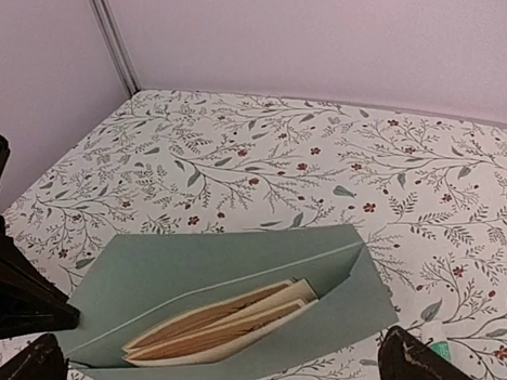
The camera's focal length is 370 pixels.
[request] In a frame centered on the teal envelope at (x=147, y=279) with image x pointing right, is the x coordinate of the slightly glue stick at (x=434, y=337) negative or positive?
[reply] Positive
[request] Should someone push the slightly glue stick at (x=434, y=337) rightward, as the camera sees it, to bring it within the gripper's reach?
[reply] No
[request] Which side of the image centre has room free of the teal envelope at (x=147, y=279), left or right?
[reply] Right
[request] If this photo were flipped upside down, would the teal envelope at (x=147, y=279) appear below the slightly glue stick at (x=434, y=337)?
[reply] Yes
